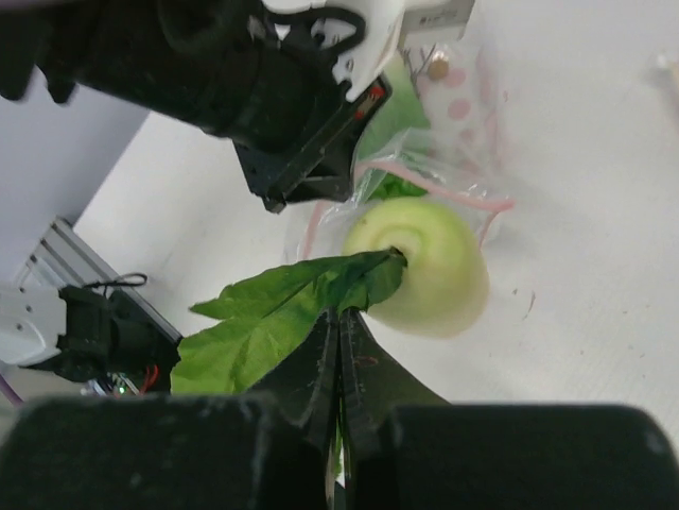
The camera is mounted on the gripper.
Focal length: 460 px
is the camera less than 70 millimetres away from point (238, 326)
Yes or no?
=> No.
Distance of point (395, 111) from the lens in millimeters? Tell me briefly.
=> It's 448 millimetres away.
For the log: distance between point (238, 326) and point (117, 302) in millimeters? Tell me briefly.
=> Approximately 520 millimetres.
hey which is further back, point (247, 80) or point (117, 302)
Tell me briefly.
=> Point (117, 302), it's more distant.
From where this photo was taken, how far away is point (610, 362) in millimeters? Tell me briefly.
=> Approximately 363 millimetres.
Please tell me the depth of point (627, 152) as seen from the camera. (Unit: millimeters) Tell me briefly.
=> 405 millimetres, roughly.
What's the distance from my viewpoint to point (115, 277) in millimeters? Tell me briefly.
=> The depth is 632 millimetres.
